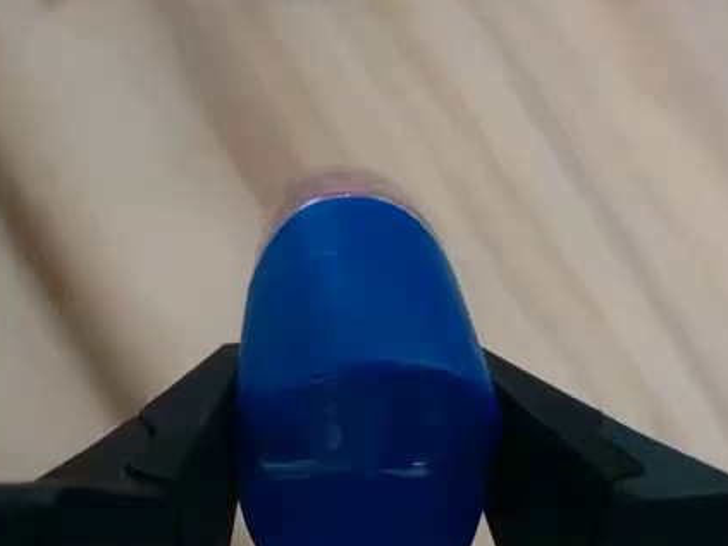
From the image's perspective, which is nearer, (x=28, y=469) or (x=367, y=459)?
(x=367, y=459)

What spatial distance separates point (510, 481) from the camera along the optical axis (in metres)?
0.09

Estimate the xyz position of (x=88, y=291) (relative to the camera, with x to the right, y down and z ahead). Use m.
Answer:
(-0.149, 0.010, 0.290)

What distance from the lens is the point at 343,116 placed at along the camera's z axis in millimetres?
295

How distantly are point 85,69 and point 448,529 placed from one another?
300mm

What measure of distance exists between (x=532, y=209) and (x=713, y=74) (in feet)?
0.37

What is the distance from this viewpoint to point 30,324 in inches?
9.76

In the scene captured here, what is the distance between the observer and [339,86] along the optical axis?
295mm

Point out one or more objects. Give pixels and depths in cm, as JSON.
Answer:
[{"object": "blue-capped bottle", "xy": [360, 386], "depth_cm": 7.9}, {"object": "blue cap", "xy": [274, 407], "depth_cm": 7.8}]

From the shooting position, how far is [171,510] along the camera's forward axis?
0.06m

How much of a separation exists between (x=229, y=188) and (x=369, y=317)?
227mm

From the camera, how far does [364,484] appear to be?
83 millimetres

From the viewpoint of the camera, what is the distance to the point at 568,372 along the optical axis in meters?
0.30

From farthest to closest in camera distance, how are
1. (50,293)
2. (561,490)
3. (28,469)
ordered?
(50,293), (28,469), (561,490)

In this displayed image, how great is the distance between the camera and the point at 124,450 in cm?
6.3

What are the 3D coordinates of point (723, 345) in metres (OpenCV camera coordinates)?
(0.182, 0.037, 0.304)

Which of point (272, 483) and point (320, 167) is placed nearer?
point (272, 483)

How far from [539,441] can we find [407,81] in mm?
251
